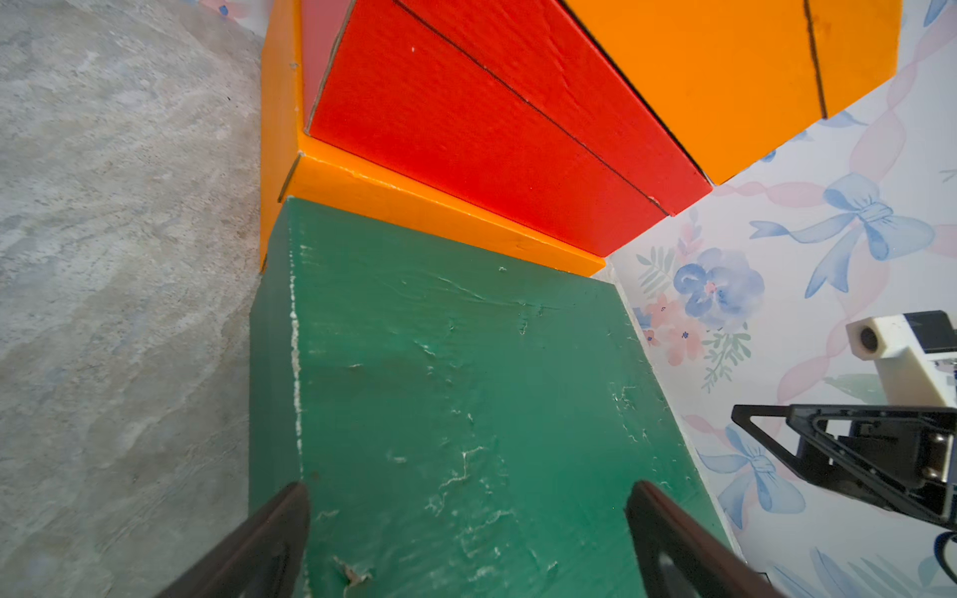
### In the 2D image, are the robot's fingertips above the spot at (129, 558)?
Yes

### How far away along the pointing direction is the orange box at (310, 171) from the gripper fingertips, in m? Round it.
0.13 m

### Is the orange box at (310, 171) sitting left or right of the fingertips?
Left

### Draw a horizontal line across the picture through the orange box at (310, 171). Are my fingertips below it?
Yes

